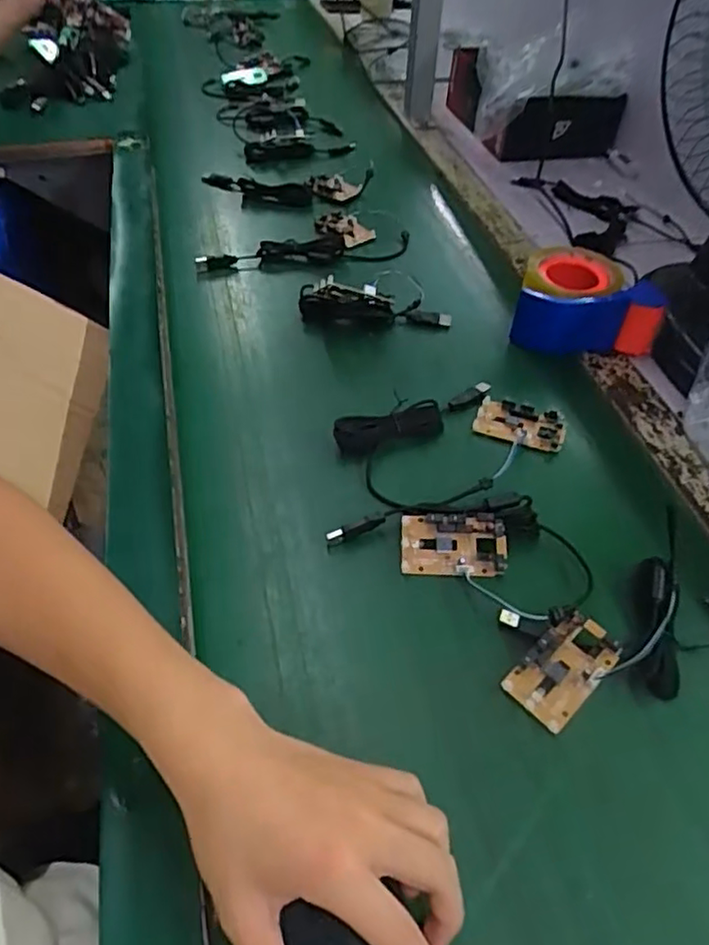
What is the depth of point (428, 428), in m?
0.569
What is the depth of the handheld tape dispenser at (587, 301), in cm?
69.2
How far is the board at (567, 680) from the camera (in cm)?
42.5
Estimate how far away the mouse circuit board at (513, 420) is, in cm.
58.6
